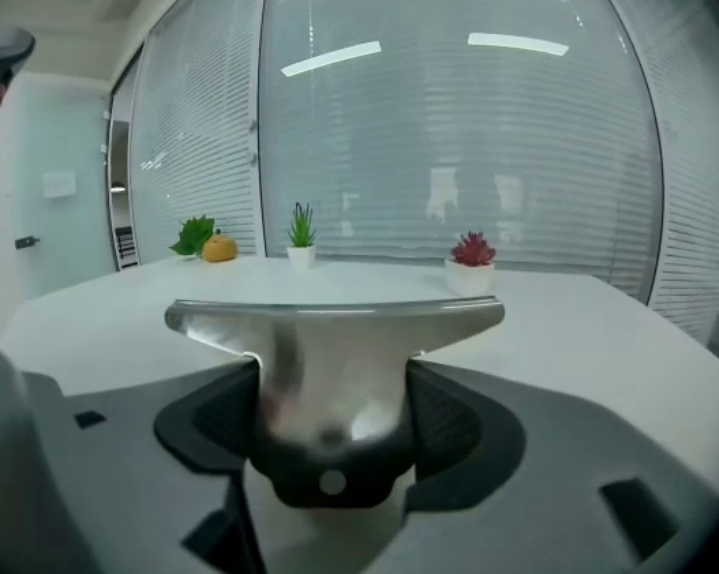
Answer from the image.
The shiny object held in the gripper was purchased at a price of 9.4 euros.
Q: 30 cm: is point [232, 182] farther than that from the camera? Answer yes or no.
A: yes
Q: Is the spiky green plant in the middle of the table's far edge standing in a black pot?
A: No, the spiky green plant is standing in a white pot.
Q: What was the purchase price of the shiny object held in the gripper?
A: The shiny object was purchased for 9.4 euros.
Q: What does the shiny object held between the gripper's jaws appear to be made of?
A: It appears to be made of polished metal.
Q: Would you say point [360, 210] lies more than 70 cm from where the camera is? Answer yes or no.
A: no
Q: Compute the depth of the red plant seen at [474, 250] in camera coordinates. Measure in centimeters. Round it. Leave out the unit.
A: 26
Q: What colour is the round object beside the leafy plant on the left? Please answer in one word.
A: Orange
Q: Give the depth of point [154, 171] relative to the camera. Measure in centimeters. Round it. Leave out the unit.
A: 58
